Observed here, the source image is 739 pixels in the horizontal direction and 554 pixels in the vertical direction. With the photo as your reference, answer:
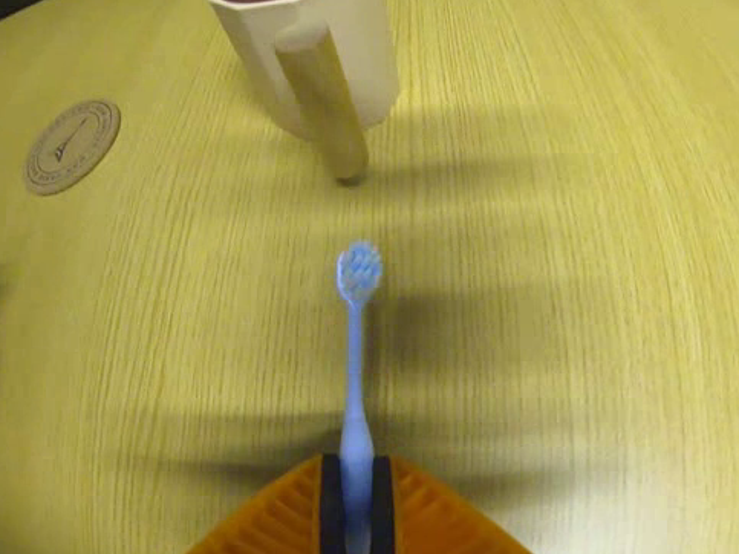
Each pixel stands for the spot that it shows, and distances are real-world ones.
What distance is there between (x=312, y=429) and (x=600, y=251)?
0.15 metres

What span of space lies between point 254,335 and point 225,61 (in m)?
0.23

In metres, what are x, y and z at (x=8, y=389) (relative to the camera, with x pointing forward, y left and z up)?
(0.233, 0.217, -0.081)

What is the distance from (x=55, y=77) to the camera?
0.36 m

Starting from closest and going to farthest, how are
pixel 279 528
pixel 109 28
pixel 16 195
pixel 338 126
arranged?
pixel 279 528, pixel 338 126, pixel 16 195, pixel 109 28

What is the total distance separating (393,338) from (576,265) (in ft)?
0.29

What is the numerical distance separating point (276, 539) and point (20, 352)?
23.9 cm

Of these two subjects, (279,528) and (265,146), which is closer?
(279,528)

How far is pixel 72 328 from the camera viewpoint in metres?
0.24

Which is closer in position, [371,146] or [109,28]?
[371,146]

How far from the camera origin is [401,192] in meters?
0.24

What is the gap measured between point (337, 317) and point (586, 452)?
12.7cm

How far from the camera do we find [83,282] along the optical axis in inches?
9.97

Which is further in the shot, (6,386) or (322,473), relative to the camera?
(6,386)

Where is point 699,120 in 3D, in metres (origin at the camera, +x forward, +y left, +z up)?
(0.226, -0.194, 0.100)

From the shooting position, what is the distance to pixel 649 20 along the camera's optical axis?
263mm

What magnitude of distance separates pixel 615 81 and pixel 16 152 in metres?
0.45

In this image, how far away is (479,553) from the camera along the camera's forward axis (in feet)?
0.29

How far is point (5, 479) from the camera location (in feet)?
0.69

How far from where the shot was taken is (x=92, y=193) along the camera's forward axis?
280 millimetres

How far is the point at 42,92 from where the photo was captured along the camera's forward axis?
0.35 meters

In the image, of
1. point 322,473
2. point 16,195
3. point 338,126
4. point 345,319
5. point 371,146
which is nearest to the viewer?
point 322,473

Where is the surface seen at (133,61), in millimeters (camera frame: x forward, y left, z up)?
(336, 193, 199)
